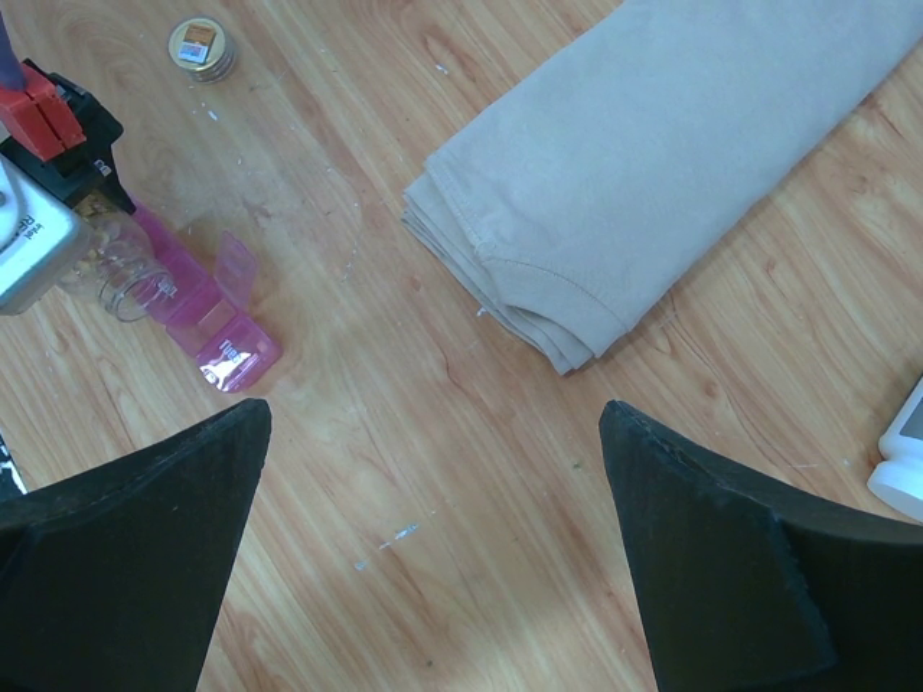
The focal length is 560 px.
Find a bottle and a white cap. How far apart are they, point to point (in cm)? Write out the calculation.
Bottle: at (120, 274), depth: about 28.2 cm
White cap: at (896, 482), depth: about 28.2 cm
Difference across the image: about 40.8 cm
Depth difference = 28.2 - 28.2 = 0.0 cm
Total distance = sqrt(difference across the image^2 + depth difference^2) = sqrt(40.8^2 + 0.0^2) = 40.8 cm
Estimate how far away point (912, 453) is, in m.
0.279
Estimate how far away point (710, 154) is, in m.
0.317
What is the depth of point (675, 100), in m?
0.325
